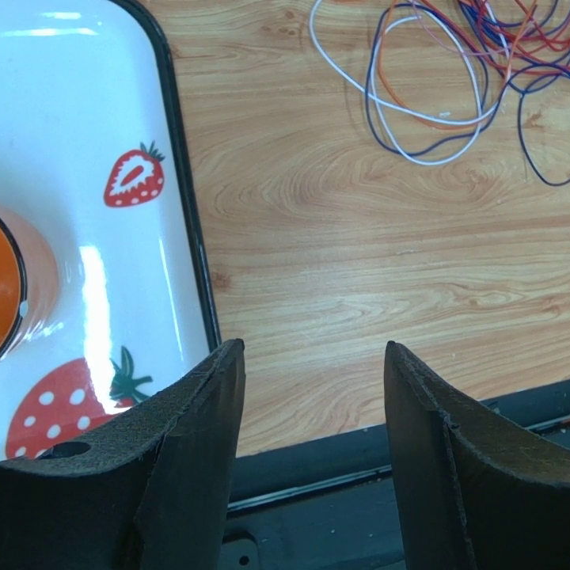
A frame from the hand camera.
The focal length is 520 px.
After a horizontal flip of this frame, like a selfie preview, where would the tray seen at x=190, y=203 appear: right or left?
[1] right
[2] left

[1]

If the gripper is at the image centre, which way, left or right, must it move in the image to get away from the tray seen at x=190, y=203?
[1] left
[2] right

[2]

